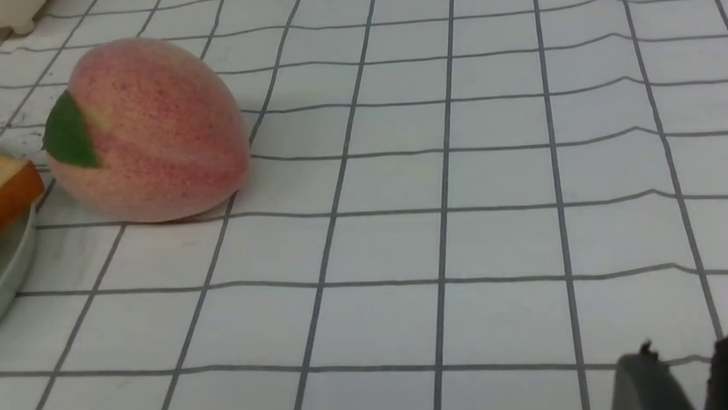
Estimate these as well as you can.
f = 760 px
Seen from the camera, of point (427, 44) and point (672, 173) the further one is point (427, 44).
In camera coordinates, point (48, 407) has a depth of 27.6 centimeters.
Point (495, 277) appears at a camera distance of 28.7 centimeters.
Checking point (655, 83) against point (94, 96), the farther from the camera turns out to be point (655, 83).
The distance from the camera to point (562, 2) is 42.5 centimeters.
The actual distance between point (495, 277) and point (94, 96) is close to 16.7 centimeters.
